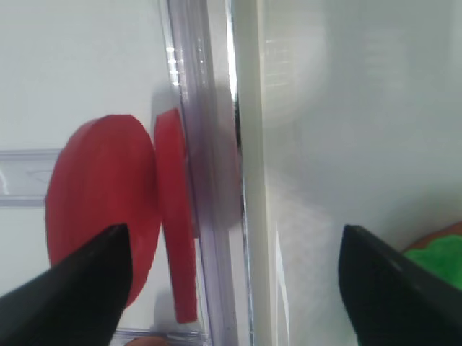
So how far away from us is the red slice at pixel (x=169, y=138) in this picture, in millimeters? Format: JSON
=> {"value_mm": 121}
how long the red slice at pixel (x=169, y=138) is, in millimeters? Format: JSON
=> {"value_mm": 77}
